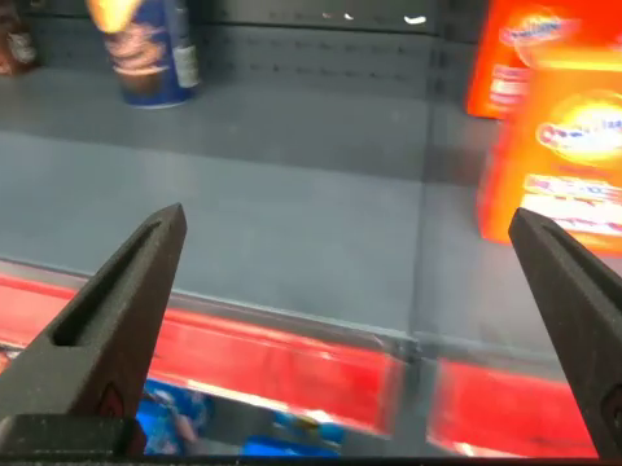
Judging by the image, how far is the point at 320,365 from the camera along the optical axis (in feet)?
0.65

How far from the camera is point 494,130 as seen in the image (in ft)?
1.16

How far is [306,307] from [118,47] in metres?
0.30

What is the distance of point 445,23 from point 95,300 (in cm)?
38.3

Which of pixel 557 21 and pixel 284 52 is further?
pixel 284 52

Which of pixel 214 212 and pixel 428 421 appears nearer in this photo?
pixel 428 421

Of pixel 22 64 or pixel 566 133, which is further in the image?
pixel 22 64

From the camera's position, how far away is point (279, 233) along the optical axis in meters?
0.26

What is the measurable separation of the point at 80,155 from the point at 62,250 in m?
0.12

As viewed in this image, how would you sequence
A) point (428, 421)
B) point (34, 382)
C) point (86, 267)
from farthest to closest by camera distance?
point (86, 267) > point (428, 421) > point (34, 382)

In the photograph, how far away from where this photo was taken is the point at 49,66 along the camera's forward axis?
0.50 meters

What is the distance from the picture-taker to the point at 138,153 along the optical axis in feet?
1.10

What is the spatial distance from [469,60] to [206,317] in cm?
32.8

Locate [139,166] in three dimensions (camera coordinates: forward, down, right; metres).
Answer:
(0.318, -0.050, -0.128)

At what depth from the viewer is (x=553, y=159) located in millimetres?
204

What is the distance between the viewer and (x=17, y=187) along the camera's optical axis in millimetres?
297

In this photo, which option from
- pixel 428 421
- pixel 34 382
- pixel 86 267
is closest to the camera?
pixel 34 382

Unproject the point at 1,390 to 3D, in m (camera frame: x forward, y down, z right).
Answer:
(0.068, 0.025, -0.049)

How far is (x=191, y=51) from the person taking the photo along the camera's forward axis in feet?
1.31

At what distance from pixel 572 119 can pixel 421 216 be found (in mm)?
99

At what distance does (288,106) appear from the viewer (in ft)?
1.31

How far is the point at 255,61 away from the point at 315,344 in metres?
0.33

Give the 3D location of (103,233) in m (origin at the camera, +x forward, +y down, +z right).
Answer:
(0.257, 0.000, -0.125)
